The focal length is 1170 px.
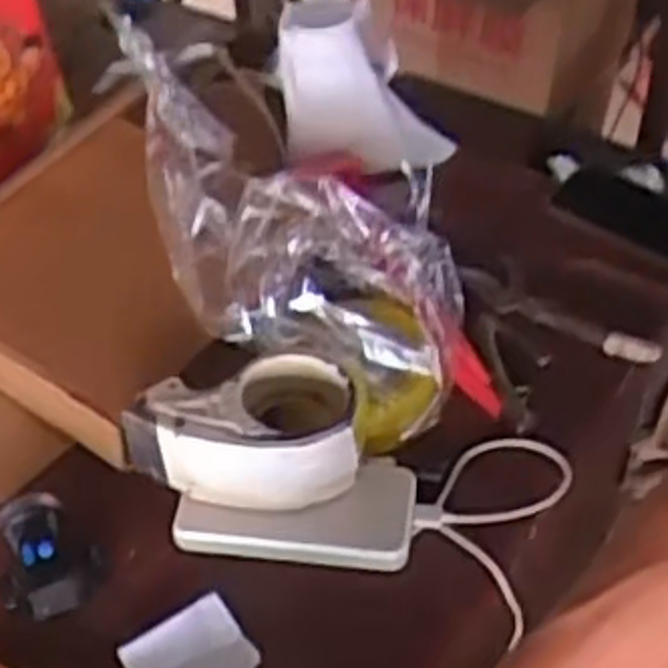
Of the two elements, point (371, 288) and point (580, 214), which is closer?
point (371, 288)

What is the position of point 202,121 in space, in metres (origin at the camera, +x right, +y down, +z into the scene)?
(-0.112, -0.178, 0.998)

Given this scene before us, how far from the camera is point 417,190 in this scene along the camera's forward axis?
1.056 metres

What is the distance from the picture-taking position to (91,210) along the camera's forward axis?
973 mm

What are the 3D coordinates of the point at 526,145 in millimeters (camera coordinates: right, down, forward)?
(220, -215, 1392)

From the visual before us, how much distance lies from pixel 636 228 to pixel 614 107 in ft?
3.649

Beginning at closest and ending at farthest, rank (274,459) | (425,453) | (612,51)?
(274,459)
(425,453)
(612,51)

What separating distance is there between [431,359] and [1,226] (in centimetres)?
35.5

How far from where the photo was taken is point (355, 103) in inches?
43.16

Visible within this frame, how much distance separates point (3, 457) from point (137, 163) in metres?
0.292

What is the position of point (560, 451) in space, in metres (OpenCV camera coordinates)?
(0.168, 0.089, 0.879)

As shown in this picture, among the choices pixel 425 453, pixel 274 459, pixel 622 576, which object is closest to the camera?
pixel 622 576

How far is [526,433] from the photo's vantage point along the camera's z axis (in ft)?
2.852

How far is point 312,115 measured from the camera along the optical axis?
1091mm

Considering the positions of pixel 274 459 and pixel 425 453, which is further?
pixel 425 453

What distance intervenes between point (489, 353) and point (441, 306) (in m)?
0.061

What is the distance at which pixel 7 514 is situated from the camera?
2.597 ft

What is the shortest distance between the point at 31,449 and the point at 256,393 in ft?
0.647

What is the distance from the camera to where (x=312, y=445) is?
0.766 meters

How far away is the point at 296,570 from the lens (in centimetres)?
81.3

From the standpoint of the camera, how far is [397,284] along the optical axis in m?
0.878

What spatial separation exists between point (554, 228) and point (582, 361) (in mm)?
154
